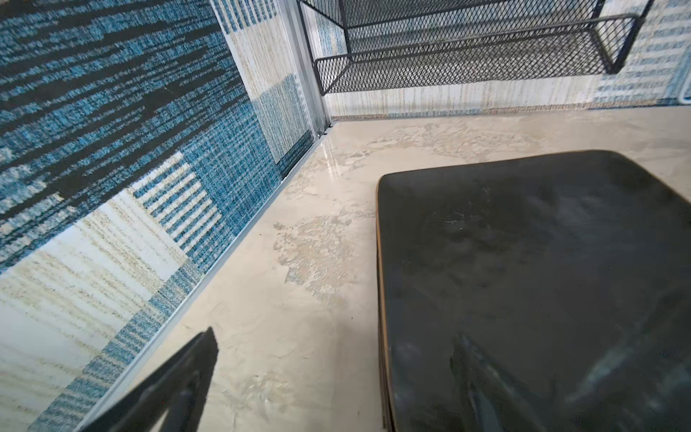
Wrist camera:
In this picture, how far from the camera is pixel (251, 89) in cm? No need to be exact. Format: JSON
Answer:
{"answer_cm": 38}
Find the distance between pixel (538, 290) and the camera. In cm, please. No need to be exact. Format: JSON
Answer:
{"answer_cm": 14}
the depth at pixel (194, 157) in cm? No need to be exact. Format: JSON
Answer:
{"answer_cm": 32}
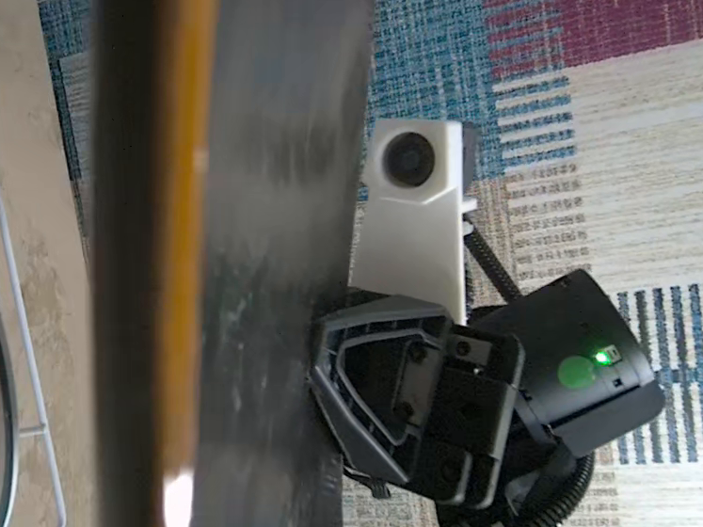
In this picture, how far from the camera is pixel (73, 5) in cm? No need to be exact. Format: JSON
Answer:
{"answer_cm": 66}
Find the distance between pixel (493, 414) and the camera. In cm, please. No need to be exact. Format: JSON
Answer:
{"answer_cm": 27}
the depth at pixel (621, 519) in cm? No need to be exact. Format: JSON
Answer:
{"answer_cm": 73}
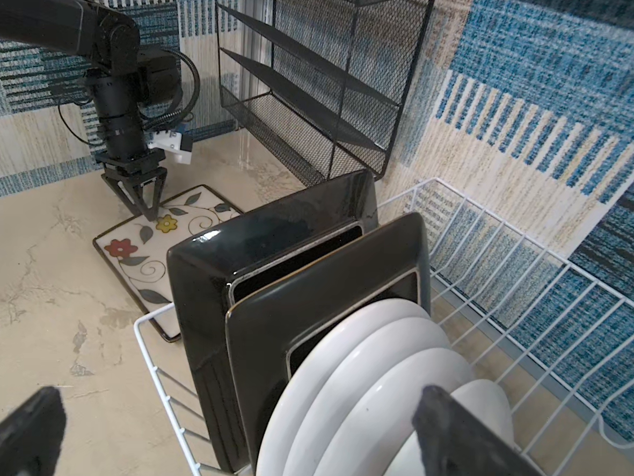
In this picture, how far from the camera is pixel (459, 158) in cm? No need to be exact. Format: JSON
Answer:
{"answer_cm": 53}
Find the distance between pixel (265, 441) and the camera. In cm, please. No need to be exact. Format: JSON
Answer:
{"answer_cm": 25}
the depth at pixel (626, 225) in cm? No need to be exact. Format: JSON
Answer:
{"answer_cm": 43}
